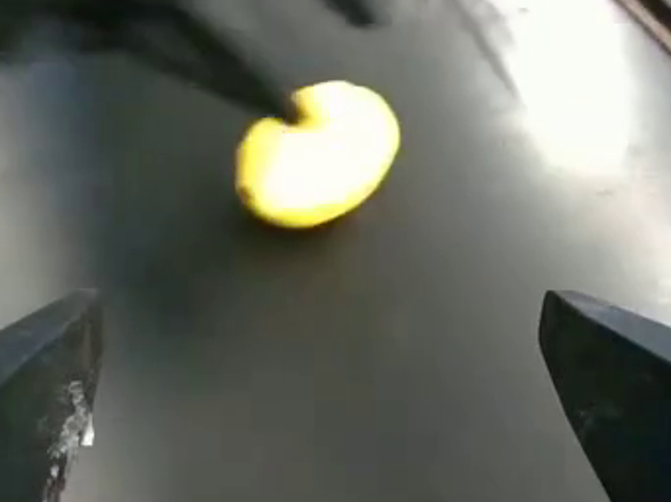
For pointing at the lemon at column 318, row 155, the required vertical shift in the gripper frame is down.
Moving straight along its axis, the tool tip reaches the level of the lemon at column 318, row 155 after 0.201m.
